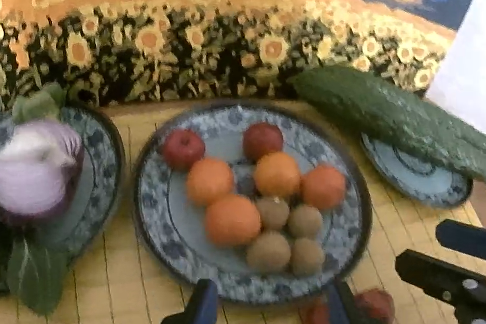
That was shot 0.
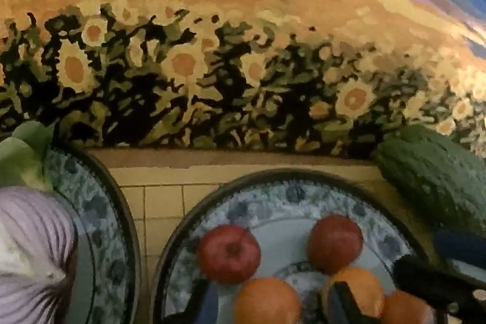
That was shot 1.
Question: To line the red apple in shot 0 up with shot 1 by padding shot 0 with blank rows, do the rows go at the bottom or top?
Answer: top

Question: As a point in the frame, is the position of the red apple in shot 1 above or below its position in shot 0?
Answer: below

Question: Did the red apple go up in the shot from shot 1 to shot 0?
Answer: yes

